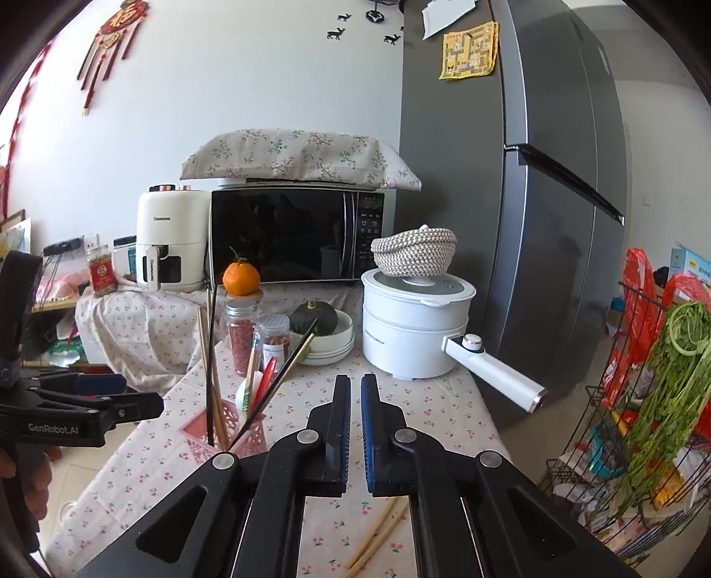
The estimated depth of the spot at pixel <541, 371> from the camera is 27.8 inches.
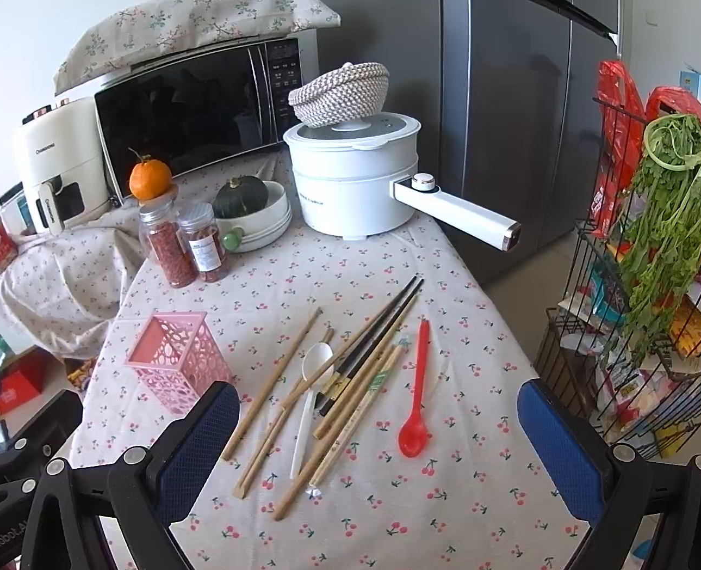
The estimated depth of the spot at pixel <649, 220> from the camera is 7.7 inches.
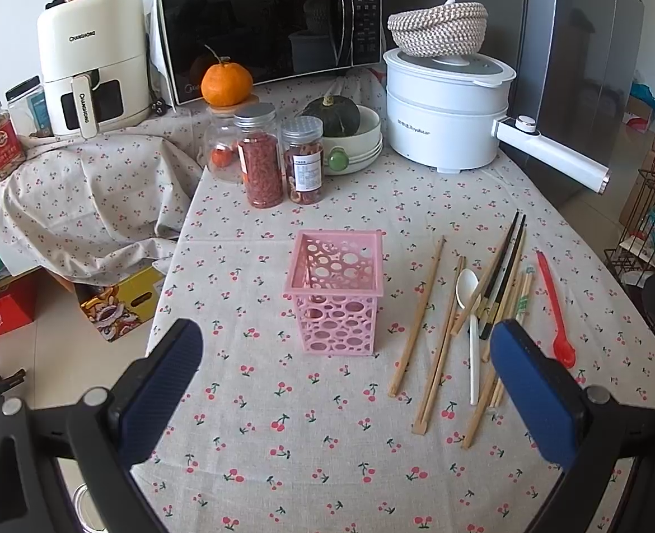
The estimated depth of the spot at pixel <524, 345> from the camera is 3.5 inches.
